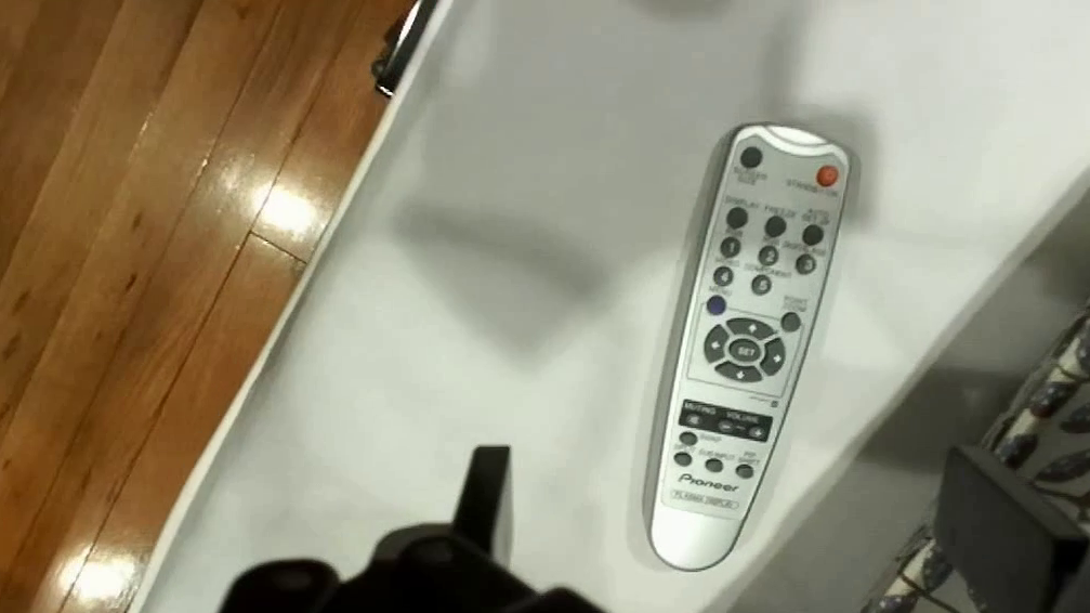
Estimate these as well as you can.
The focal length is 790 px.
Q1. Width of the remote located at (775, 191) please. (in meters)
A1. 0.051

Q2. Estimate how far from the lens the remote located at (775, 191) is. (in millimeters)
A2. 291

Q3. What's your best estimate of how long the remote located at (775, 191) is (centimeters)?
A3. 17.4

